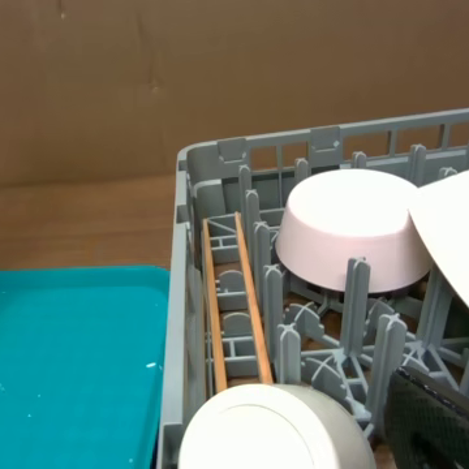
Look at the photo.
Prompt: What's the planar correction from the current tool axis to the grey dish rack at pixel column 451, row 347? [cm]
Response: 17.7 cm to the right / 11.3 cm down

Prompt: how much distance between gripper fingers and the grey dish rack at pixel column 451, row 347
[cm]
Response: 25.8 cm

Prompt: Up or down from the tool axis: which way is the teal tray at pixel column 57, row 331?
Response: down

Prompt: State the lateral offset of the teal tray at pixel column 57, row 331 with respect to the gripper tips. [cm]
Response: 11.0 cm to the left

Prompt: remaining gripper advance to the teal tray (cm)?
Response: 22.7 cm

